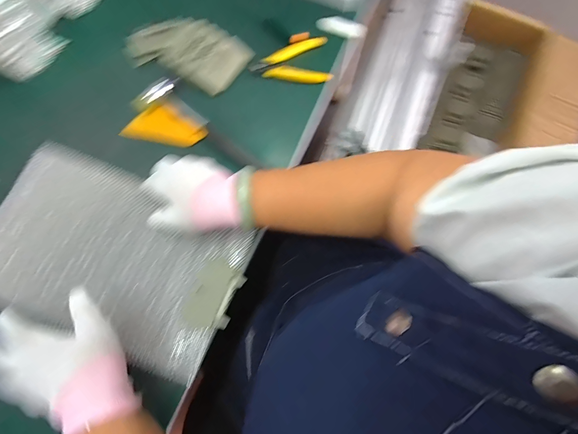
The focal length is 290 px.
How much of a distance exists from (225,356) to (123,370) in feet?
0.659

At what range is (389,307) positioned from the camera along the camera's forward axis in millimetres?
198

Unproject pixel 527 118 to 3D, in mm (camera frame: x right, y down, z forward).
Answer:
(588, -242, 717)

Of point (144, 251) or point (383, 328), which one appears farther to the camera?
point (144, 251)

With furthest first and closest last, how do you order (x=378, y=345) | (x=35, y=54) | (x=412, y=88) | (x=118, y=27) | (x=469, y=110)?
(x=469, y=110)
(x=412, y=88)
(x=118, y=27)
(x=35, y=54)
(x=378, y=345)

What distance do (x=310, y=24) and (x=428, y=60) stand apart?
1.060 ft

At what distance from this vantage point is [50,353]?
276mm

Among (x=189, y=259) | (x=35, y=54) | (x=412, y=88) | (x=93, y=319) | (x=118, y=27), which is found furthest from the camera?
(x=412, y=88)

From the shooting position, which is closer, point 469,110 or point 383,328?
point 383,328

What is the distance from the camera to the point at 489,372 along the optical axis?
146 mm

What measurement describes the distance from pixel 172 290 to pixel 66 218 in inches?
7.11

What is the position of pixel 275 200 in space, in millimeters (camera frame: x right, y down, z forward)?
(-15, -18, 314)

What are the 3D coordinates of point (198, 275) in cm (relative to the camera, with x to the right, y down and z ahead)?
(-11.6, 7.5, 37.4)

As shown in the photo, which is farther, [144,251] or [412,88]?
[412,88]

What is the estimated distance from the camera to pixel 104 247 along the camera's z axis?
38.5 cm

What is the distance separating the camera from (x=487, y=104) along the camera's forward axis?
2.493 ft

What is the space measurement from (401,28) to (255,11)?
0.370 m

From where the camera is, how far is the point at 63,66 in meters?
0.487

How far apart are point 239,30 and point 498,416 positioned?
56.4cm

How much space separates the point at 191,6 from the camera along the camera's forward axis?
497mm

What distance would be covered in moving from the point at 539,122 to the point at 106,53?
0.929 metres

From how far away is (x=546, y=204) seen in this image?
0.158 meters

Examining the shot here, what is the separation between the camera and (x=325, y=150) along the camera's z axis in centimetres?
62.3
